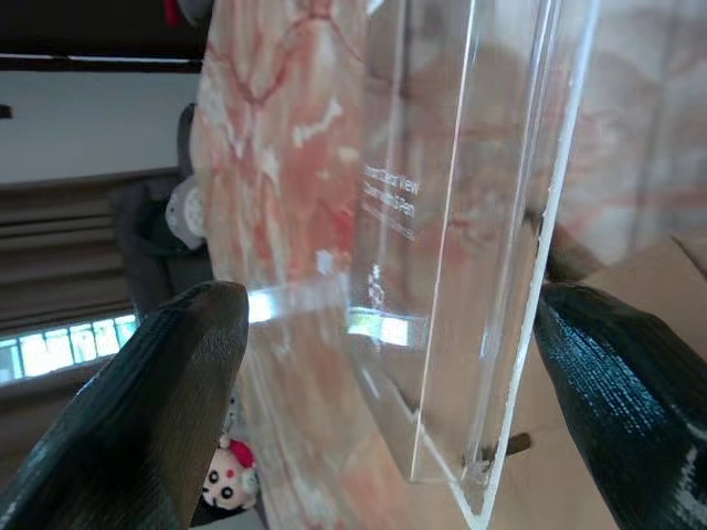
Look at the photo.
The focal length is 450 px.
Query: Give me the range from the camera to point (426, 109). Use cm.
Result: 17.2cm
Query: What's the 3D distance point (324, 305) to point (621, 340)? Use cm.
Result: 24.8cm
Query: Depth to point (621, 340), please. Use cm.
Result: 6.9cm
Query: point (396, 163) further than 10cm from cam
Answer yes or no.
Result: Yes
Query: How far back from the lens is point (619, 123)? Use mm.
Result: 104mm
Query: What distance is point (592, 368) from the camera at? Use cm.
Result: 7.4cm
